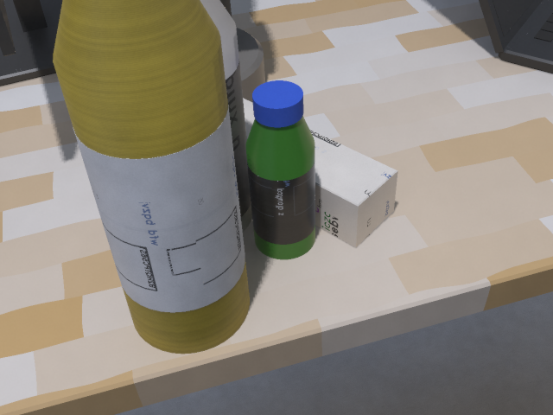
Which is more close to camera, the spot at (71, 152) or the bottle at (281, 172)? Answer: the bottle at (281, 172)
At what distance from the camera does the spot at (196, 239) appear? Answer: 34.2 cm
I want to know how far the spot at (148, 127) is from the camera. Answer: 28.9 cm
Distance of the spot at (79, 140) from the lens? Answer: 31.2 cm
I need to know: is the spot at (371, 220) nearer the camera than the spot at (218, 17) is? (yes/no) Answer: no
